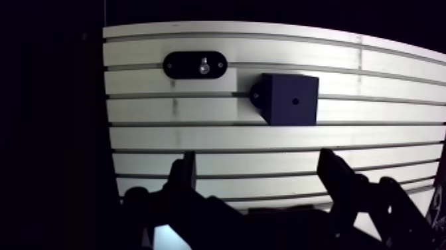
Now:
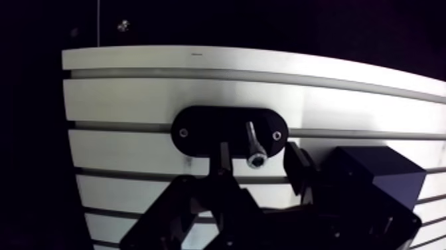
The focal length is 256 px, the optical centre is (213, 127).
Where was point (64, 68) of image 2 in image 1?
[104, 37]
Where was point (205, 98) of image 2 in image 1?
[181, 48]
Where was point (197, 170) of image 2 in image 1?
[178, 88]
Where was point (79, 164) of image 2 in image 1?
[108, 91]
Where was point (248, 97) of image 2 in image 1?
[205, 46]
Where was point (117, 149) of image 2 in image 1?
[132, 80]
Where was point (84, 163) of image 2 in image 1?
[112, 90]
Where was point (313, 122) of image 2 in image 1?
[244, 58]
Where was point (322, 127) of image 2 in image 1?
[251, 62]
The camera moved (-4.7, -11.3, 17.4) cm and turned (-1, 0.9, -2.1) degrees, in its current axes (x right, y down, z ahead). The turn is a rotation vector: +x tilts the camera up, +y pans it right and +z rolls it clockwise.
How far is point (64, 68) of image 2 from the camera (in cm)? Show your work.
In image 1: (104, 37)
Lens distortion: too large to triangulate
Estimated depth ≈ 20.9 cm
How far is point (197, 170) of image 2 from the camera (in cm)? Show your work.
In image 1: (178, 88)
Lens distortion: small
Corrected for the turn = (178, 88) rotated by (1, -0.9, 2.1) degrees = (175, 82)
Shift in y = 82 − 170 = -88 px
Pixels from centre = 82 − 127 = -45 px
Depth = (focal length × move down − pixels from centre × move ahead) / shift = (256 × (-11.3) − (-45) × 17.4) / (-88) = (-2892.8 − (-783)) / (-88) = -2109.8 / (-88) = 24.0 cm
